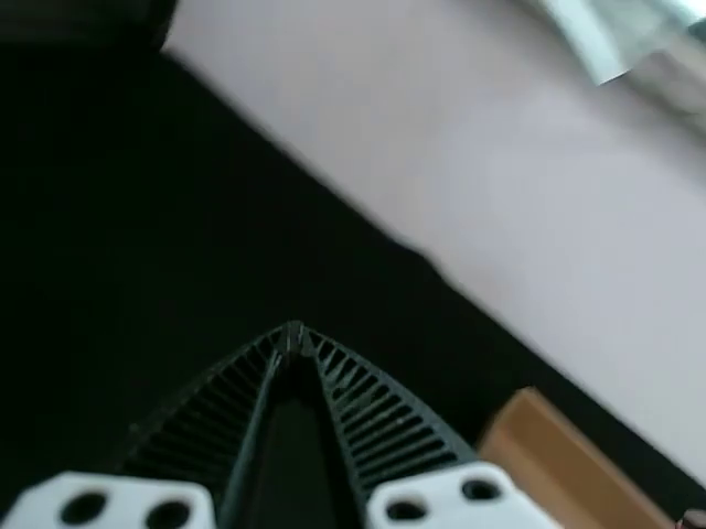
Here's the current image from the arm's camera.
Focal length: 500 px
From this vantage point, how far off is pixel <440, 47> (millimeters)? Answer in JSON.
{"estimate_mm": 435}

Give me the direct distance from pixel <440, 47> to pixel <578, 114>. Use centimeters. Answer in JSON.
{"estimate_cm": 12.9}

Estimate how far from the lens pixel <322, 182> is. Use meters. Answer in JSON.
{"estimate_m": 0.518}

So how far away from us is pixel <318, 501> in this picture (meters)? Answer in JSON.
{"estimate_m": 0.262}

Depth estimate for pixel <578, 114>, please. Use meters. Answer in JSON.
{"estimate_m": 0.407}

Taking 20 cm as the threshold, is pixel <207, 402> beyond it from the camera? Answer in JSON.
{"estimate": false}

